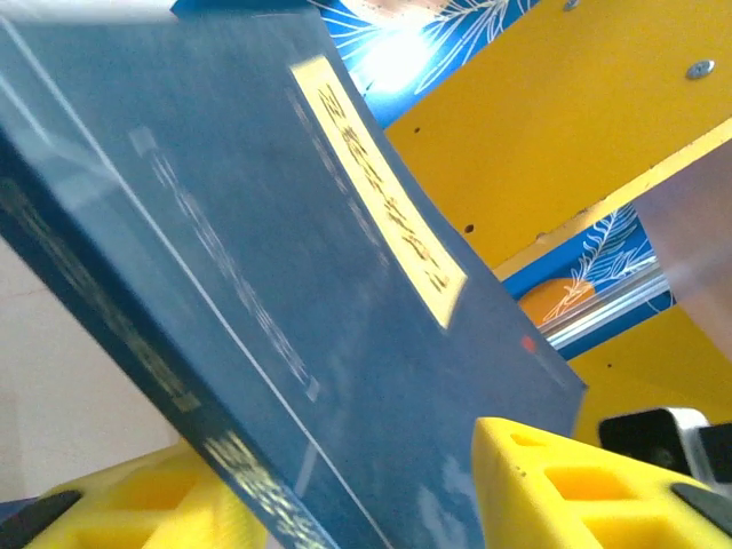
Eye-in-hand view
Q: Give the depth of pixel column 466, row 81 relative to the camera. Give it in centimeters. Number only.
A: 34.3
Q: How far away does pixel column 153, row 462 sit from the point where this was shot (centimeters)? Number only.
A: 7.2
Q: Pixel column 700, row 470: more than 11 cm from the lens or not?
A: yes
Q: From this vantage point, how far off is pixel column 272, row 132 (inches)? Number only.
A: 3.9
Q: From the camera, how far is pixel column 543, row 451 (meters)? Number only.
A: 0.074
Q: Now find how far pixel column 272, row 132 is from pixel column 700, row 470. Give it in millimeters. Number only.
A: 213
